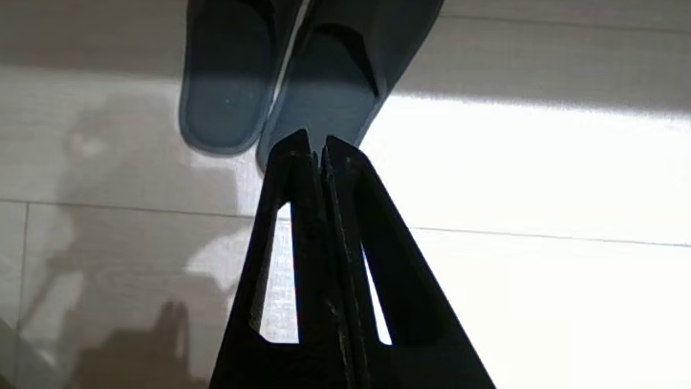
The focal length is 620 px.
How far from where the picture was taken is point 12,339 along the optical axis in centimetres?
53.5

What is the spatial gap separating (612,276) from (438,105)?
224 millimetres

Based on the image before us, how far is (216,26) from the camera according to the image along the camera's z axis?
0.530 m

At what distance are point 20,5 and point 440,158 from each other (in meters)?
0.410

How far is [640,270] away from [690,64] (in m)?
0.194

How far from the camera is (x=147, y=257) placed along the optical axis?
1.802 feet

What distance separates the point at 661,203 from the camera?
1.981ft

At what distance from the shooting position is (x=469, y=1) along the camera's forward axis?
57.7 centimetres

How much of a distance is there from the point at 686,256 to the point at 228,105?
0.442 m

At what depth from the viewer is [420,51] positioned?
0.573 meters

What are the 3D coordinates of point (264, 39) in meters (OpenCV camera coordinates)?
(-0.072, -0.137, 0.537)

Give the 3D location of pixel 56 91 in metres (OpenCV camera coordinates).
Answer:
(-0.264, -0.095, 0.536)

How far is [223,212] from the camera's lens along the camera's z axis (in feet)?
1.824

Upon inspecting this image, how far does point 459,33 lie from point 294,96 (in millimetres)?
163

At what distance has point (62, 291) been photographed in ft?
1.773

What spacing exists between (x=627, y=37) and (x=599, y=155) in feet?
0.364

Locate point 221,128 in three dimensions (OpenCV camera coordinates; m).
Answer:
(-0.112, -0.059, 0.542)

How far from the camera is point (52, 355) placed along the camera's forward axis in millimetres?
540
